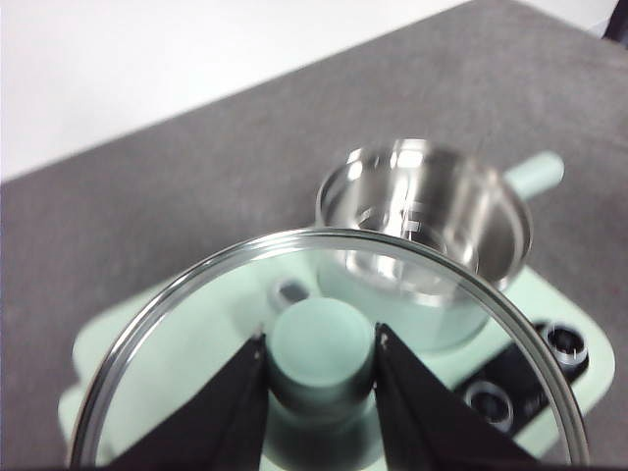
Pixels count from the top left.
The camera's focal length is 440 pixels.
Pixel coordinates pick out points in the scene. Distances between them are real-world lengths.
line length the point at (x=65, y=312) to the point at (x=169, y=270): 4.0 in
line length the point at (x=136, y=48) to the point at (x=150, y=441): 22.2 in
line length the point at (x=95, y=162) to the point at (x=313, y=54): 14.6 in
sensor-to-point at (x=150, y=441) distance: 2.9 in
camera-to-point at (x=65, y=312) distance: 16.8 in
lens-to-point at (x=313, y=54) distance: 28.2 in
